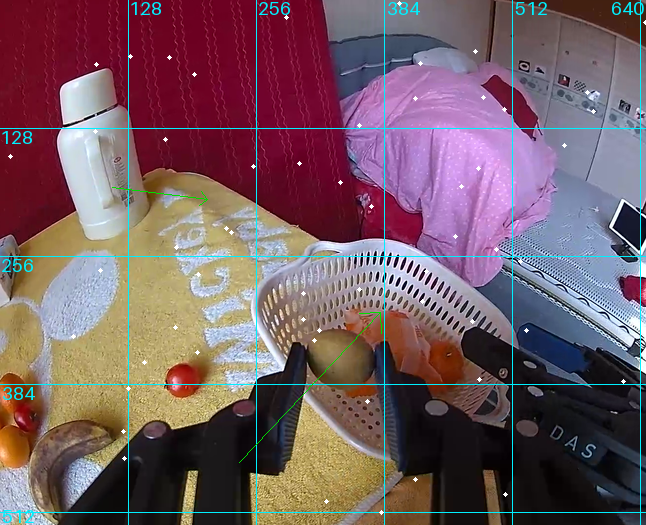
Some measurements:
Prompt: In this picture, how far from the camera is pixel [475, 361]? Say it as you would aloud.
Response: fourteen centimetres

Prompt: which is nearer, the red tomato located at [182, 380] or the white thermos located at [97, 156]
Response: the red tomato

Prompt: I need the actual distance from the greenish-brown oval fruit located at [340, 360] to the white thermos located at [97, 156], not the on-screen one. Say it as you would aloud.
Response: thirty-seven centimetres

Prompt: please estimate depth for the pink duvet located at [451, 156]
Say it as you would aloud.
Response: ninety-one centimetres

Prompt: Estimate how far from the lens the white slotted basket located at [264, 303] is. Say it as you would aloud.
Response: twenty centimetres

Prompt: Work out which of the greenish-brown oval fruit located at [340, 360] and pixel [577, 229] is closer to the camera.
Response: the greenish-brown oval fruit located at [340, 360]

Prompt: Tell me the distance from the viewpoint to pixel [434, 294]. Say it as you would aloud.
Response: twenty-five centimetres

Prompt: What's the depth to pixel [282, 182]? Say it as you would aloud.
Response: one hundred centimetres

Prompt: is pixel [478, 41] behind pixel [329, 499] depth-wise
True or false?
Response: true

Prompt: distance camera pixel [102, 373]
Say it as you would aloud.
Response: twenty-one centimetres

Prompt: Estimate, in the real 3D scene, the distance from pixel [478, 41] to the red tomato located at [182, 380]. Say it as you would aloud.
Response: three hundred eighty centimetres

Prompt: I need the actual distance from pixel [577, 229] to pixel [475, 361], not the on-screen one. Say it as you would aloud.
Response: one hundred forty-four centimetres

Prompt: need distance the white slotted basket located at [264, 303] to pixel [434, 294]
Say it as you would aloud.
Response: fifteen centimetres

